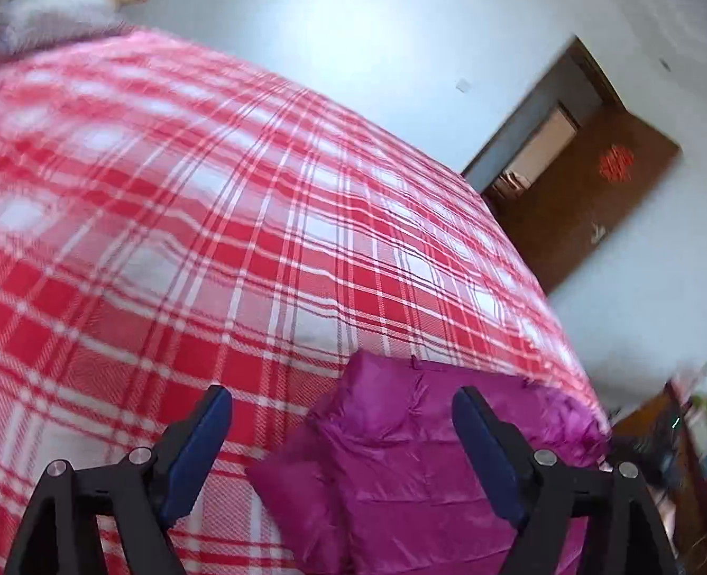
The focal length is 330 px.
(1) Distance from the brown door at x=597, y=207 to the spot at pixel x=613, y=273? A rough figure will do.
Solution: Approximately 0.6 m.
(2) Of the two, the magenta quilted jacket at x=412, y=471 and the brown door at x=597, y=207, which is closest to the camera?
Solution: The closer one is the magenta quilted jacket.
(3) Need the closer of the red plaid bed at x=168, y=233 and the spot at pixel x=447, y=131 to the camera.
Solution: Pretty sure it's the red plaid bed at x=168, y=233.
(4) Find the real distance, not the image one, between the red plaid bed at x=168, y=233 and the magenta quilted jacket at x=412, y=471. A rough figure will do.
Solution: About 0.3 m, straight-line.
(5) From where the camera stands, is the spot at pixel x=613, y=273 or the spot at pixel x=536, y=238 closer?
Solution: The spot at pixel x=613, y=273 is closer.
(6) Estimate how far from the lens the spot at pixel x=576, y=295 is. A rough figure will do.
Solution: Roughly 2.0 m from the viewpoint.
